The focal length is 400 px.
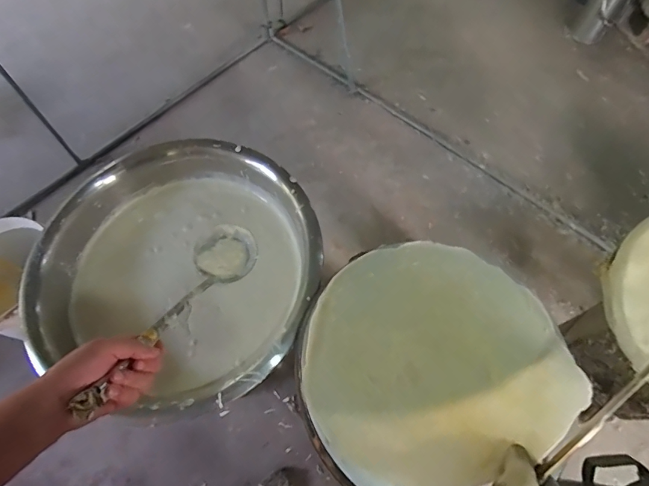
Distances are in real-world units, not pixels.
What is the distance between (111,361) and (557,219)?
5.761ft

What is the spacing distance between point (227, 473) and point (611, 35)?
9.309ft

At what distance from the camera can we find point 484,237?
1.646m

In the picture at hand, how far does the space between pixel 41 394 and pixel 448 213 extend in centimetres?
156.2

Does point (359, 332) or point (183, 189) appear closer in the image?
point (359, 332)

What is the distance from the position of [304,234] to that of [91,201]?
484 mm

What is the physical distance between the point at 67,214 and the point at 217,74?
1536mm

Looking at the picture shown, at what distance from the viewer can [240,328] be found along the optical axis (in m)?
0.815

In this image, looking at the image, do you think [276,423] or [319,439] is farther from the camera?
[276,423]

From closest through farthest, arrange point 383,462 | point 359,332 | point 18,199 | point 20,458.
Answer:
1. point 20,458
2. point 383,462
3. point 359,332
4. point 18,199

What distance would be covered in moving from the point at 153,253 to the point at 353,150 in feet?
4.051

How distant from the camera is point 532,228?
1670 millimetres

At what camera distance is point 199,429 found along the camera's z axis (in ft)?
4.418

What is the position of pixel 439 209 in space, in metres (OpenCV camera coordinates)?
(0.484, -0.146, 1.697)

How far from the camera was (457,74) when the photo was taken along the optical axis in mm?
2121

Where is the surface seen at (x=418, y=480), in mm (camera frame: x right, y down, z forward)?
(114, 289, 504)

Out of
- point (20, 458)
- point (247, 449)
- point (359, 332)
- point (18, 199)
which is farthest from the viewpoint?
point (18, 199)

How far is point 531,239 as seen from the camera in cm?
166.0

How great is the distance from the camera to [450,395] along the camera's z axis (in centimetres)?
58.1

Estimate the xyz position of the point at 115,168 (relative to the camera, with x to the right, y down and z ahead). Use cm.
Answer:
(-47.1, -16.8, 87.7)

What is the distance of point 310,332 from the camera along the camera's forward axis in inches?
24.63

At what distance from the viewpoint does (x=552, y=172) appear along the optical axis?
183.0 centimetres
